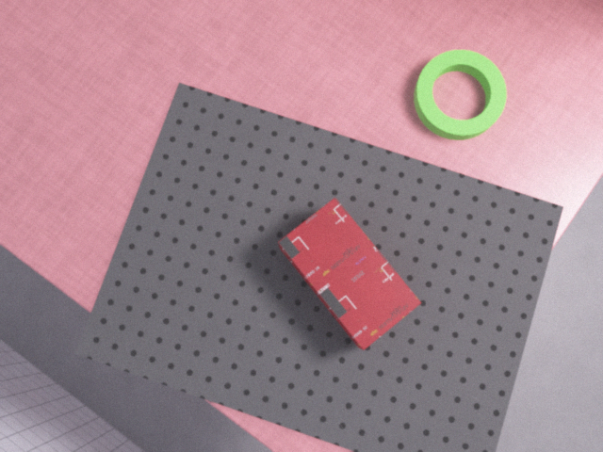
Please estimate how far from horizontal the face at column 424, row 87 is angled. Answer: About 0°
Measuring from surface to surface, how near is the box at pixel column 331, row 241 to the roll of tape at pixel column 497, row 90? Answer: About 16.5 centimeters
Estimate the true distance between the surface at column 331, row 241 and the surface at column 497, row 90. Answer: About 30.0 centimeters
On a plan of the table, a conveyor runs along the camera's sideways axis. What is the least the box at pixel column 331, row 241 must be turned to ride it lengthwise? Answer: About 52°
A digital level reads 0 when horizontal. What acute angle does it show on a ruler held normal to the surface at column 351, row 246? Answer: About 90°
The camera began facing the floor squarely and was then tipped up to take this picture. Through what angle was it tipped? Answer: About 9°
